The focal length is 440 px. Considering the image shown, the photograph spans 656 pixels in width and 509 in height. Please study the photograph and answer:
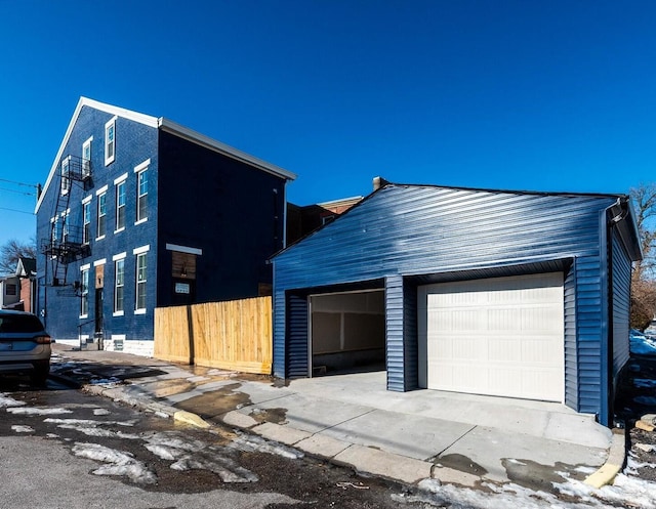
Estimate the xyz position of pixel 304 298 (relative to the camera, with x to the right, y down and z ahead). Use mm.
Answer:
(-607, 1159, 11680)

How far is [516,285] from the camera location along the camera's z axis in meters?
8.39

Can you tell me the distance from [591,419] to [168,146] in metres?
16.2

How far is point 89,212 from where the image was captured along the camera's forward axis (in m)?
21.7

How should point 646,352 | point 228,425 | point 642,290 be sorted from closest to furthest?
point 228,425 < point 646,352 < point 642,290

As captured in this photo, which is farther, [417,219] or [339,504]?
[417,219]

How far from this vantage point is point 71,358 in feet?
51.5

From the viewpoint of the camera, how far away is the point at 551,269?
793 centimetres

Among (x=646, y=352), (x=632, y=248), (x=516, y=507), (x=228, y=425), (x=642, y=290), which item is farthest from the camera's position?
(x=642, y=290)

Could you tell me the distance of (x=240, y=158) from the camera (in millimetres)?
20000

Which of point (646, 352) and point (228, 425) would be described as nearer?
point (228, 425)

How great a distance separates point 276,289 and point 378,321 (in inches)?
214

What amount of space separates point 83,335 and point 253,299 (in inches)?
508

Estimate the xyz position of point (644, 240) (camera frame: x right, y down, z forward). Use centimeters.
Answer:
(2555, -116, 3588)

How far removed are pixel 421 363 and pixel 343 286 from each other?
2.54 metres

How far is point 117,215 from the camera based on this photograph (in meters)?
19.3

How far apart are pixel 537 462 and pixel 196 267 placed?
15.2 metres

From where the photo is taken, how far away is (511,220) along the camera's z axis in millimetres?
7957

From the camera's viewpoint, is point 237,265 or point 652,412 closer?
point 652,412

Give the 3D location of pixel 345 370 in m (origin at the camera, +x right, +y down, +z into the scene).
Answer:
(0.53, 3.43, 13.15)

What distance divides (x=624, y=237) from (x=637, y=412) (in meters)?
3.56

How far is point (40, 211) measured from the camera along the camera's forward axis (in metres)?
27.0

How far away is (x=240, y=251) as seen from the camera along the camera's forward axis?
20.0 metres
